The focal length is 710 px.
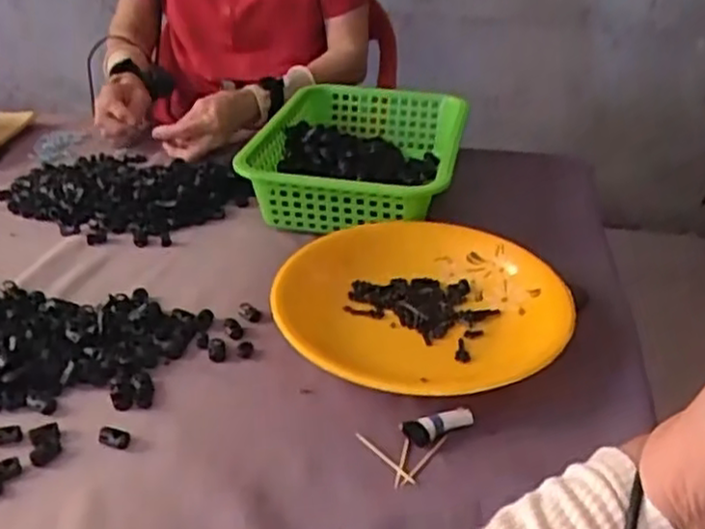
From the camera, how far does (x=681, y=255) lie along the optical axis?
6.532 feet

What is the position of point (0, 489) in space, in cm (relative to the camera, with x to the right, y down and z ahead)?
(-22.9, 14.7, 46.5)

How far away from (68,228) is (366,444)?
0.437 metres

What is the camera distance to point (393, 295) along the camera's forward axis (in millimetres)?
653

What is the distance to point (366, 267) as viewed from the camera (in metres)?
0.672

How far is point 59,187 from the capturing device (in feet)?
2.632

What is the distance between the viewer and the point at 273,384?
56.0 centimetres

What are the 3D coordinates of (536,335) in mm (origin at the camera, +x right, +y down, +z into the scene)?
(149, 57, 576)

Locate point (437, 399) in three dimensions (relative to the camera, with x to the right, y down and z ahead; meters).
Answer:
(0.061, 0.096, 0.510)

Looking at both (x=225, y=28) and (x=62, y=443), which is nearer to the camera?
(x=62, y=443)

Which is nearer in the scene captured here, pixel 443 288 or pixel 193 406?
pixel 193 406

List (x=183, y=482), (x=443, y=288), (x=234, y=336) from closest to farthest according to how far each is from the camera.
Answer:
(x=183, y=482)
(x=234, y=336)
(x=443, y=288)

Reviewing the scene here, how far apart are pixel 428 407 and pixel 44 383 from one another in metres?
0.288

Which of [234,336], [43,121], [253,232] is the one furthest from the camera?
[43,121]

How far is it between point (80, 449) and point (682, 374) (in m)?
1.879

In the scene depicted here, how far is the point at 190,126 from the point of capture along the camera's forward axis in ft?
2.954

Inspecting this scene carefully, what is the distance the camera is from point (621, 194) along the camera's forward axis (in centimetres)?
175.0

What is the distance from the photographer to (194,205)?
78.8 cm

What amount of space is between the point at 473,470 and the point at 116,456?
0.244 m

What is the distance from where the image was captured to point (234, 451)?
0.498 m

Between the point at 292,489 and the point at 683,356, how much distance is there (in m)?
1.837

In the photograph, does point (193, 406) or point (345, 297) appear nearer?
point (193, 406)

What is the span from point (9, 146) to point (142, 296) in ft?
1.410
